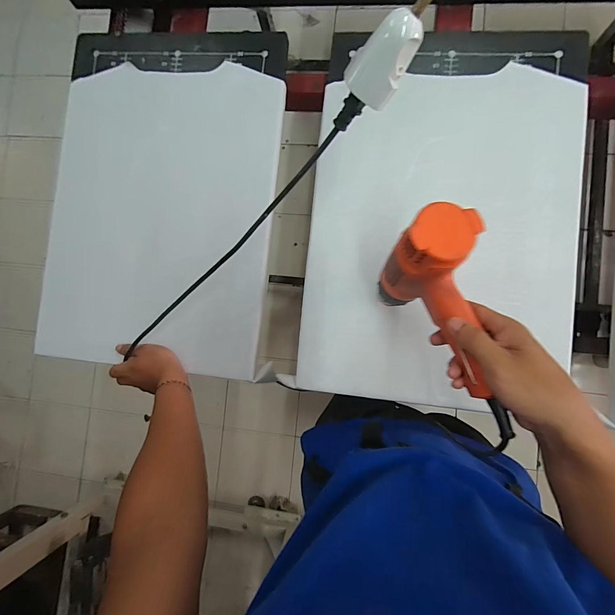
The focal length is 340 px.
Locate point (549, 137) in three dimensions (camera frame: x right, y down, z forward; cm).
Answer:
(36.1, -25.4, 50.7)

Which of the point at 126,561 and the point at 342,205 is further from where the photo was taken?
the point at 342,205

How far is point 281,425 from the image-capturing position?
144.9 cm

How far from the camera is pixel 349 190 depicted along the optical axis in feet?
1.79

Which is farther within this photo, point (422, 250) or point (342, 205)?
point (342, 205)

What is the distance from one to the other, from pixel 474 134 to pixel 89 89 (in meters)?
0.67

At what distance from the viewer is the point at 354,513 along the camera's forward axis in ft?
0.98

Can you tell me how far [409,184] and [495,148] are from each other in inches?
5.40

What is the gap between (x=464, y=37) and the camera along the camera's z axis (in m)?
0.55

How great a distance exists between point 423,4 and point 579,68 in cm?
46.2

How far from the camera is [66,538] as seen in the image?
48.25 inches

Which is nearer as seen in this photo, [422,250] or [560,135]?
[422,250]

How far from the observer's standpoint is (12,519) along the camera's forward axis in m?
1.62

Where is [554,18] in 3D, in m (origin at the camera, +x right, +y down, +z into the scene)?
(1.062, -1.243, 1.462)

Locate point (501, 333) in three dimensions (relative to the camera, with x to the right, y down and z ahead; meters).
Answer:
(0.173, 0.023, 0.303)

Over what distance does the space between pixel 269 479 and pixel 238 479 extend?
0.15m

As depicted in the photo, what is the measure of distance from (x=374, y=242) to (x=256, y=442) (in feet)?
3.89

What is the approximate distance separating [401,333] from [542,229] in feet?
0.83

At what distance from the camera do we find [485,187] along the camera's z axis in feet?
1.72

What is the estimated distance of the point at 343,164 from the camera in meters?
0.54

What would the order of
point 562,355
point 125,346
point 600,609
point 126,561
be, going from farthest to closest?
point 125,346 > point 562,355 > point 126,561 > point 600,609

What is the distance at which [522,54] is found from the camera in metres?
0.54

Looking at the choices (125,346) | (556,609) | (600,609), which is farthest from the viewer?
(125,346)
